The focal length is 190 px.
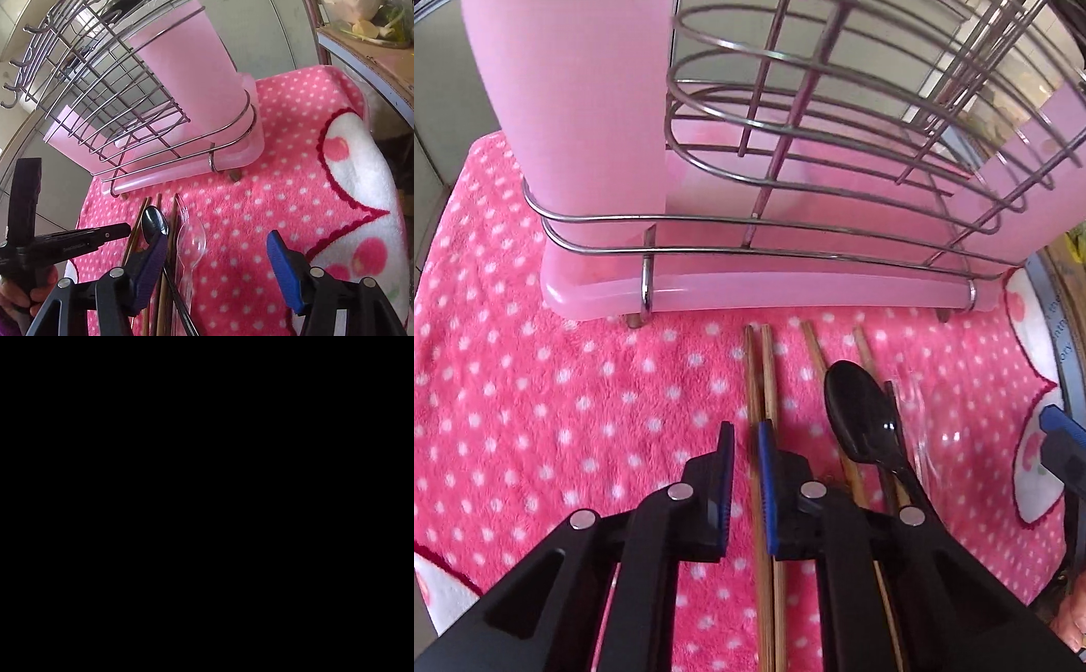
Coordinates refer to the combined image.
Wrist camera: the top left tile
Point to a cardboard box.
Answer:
(405,71)

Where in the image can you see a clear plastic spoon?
[191, 241]

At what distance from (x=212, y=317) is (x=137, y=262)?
0.10 meters

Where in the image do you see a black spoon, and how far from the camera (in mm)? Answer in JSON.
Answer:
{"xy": [155, 221], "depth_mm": 206}

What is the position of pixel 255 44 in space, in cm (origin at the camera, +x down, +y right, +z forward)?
(-59.0, 22.0, 76.0)

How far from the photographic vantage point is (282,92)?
243 mm

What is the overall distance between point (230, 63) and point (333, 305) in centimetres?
16.4

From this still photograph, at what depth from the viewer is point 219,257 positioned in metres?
0.16

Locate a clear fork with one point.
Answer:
(183, 211)

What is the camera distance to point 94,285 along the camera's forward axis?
0.214 feet

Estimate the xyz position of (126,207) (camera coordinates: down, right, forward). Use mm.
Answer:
(59, -126, 281)

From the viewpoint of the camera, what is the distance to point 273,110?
235 mm

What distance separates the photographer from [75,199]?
825 millimetres

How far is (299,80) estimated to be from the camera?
235 mm

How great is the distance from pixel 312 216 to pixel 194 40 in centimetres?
16.2

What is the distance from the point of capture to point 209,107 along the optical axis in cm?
15.5

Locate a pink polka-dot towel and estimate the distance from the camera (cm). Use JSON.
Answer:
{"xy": [280, 203], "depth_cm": 16.6}

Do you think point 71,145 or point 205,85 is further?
point 71,145

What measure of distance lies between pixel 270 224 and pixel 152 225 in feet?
0.41

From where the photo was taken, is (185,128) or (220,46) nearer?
(220,46)

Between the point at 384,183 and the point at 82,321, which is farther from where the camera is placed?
the point at 384,183

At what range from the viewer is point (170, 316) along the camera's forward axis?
146 mm
